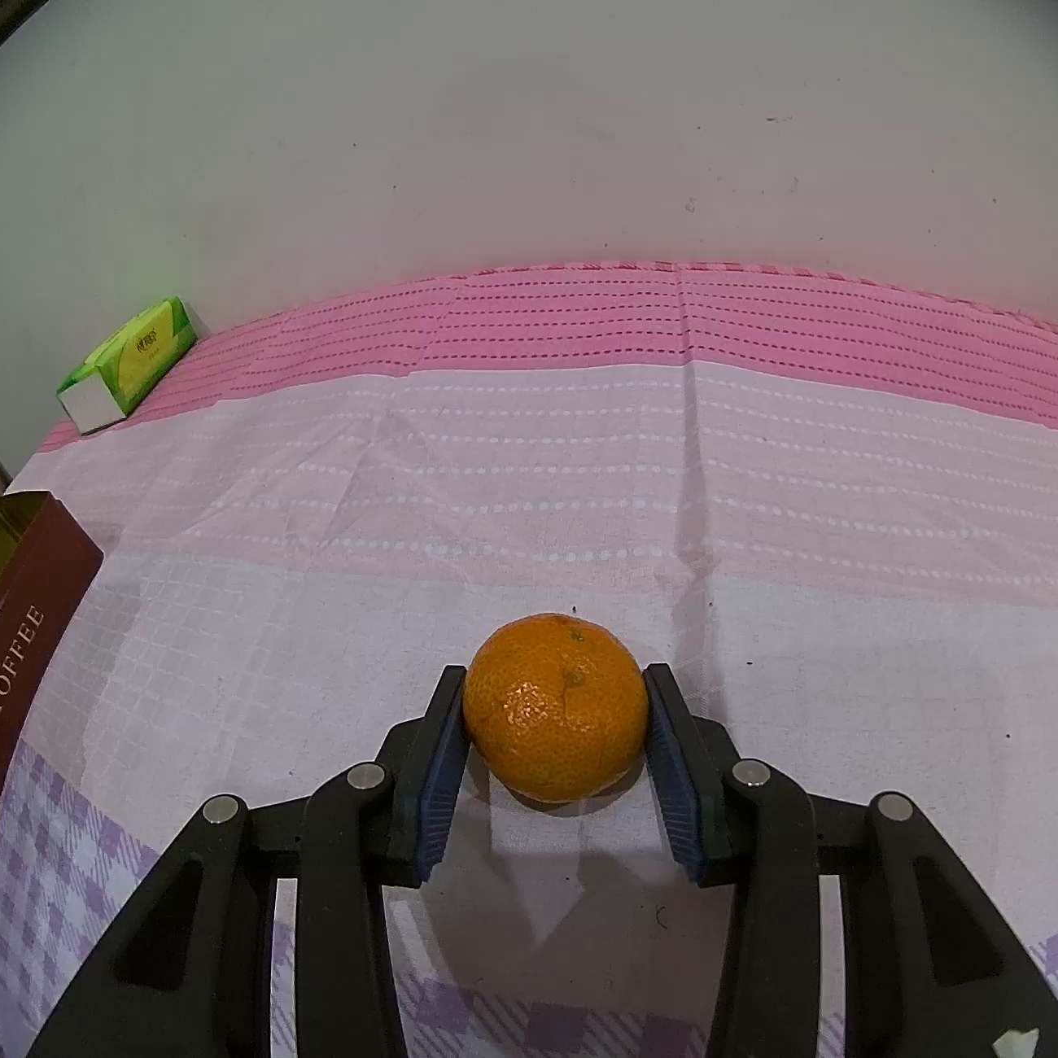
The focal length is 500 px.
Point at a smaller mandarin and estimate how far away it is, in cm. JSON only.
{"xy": [554, 696], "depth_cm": 9.3}
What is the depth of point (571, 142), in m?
0.254
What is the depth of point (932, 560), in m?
0.136
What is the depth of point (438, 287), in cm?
32.1
